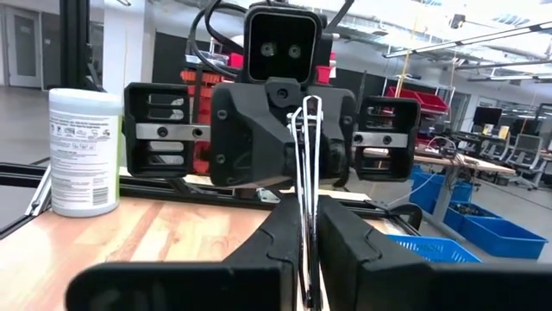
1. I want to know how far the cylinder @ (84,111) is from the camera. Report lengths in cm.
44.2 cm
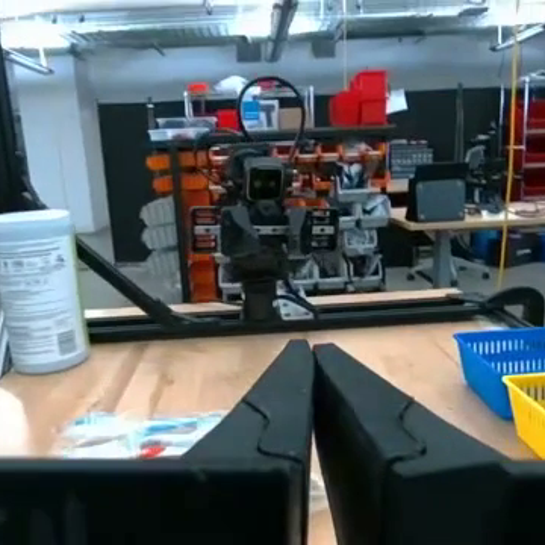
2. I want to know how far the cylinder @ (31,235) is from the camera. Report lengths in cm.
61.4 cm
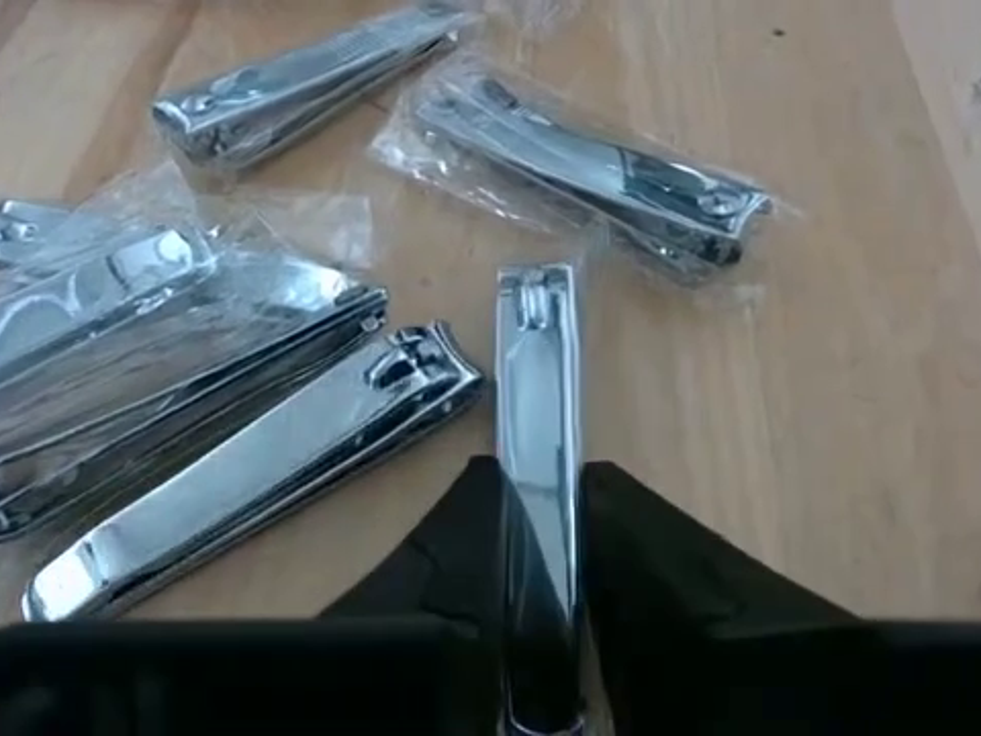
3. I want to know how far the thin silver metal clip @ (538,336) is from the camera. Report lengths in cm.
9.9 cm
